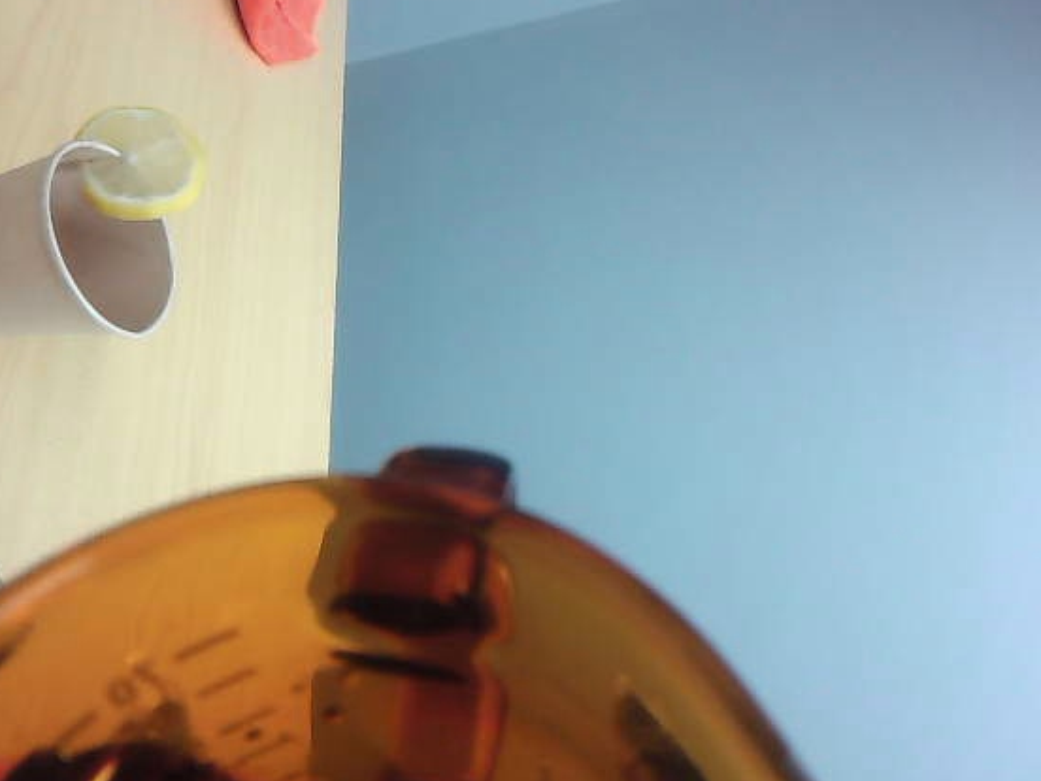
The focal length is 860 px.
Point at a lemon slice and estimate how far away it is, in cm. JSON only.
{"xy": [157, 176], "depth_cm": 34.3}
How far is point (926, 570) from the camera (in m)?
1.58
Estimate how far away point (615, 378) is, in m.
1.89
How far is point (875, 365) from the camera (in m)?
1.75
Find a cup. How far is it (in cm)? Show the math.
Position in the image: (10, 255)
Endpoints: (20, 167), (22, 333)
Apparent size = sqrt((22 - 20)**2 + (333 - 167)**2) = 166 px
Physical size ~ 6.3 cm
Distance from the camera = focal length * physical size / apparent size = 860 * 6.3 / 166 = 32.6 cm
